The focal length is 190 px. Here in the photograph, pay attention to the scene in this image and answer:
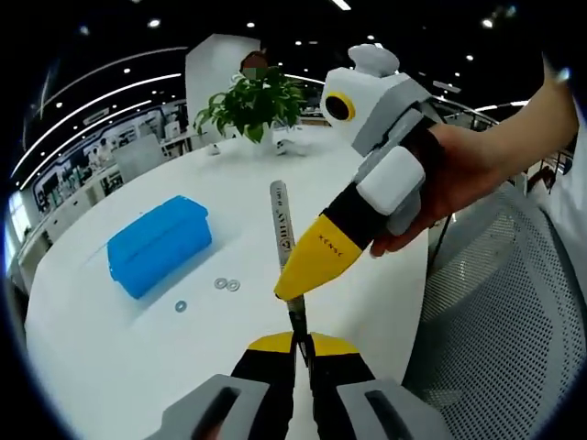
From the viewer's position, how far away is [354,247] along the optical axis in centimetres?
8.5

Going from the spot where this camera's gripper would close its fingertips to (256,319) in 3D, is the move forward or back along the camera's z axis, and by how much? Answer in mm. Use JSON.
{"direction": "forward", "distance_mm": 61}

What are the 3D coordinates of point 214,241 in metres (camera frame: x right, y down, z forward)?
(-0.138, 0.006, 0.272)

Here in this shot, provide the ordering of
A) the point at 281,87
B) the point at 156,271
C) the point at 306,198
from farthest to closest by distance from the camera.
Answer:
1. the point at 281,87
2. the point at 306,198
3. the point at 156,271

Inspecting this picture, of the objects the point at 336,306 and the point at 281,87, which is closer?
the point at 336,306

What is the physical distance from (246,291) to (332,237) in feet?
0.50

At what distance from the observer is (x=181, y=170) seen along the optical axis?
2.007 feet

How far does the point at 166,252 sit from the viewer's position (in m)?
0.20

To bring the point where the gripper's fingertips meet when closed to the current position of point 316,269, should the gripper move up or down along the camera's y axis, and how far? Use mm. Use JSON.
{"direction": "up", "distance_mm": 43}

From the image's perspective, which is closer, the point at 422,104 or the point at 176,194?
the point at 422,104

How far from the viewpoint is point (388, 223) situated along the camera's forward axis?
0.314ft

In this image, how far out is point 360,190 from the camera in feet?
0.27

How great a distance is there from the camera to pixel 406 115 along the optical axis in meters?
0.09

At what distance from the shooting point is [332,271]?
90 millimetres

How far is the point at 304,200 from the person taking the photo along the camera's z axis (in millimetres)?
366

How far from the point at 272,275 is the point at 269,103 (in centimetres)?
55.3

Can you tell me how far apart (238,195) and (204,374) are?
1.130 ft

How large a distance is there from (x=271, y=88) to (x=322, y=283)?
66.9 centimetres

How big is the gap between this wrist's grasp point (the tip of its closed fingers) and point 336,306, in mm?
80

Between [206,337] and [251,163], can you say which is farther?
[251,163]

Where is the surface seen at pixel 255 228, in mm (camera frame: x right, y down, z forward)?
(-77, -14, 296)

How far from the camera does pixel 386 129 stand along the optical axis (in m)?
0.11

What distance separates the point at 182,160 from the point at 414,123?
972mm

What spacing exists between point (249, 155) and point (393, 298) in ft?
2.23

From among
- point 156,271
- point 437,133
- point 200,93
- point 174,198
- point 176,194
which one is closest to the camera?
point 437,133

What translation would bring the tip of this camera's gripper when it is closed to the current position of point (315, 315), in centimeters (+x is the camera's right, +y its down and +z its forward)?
(0.7, 1.9, 6.6)

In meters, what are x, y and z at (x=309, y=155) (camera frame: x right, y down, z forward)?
(0.017, -0.290, 0.635)
